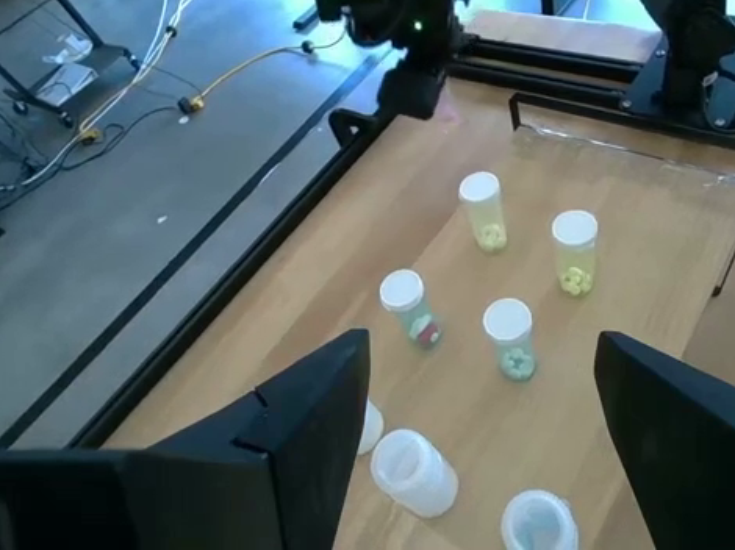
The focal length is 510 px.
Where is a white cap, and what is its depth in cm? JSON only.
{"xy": [576, 224], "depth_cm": 30.0}
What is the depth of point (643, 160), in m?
0.394
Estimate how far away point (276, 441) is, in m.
0.062
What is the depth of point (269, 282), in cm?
61.2
